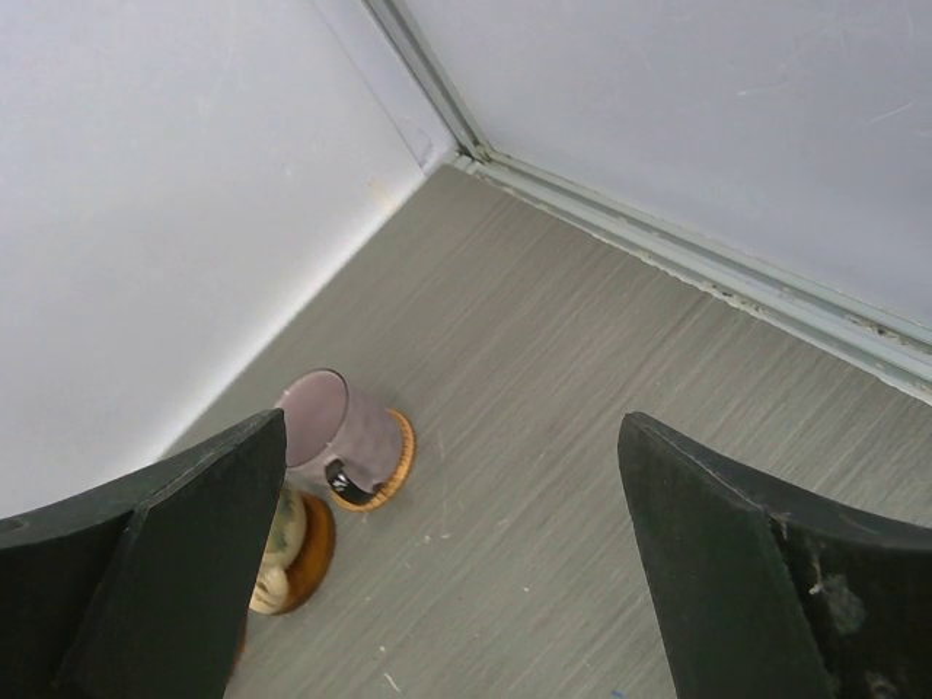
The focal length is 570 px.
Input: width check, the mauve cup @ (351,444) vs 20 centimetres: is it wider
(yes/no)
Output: No
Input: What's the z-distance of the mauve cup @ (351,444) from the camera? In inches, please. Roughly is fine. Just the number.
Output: 17
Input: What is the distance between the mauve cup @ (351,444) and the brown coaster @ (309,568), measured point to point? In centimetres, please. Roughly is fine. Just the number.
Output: 13
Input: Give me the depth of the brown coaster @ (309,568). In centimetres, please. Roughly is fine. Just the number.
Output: 48
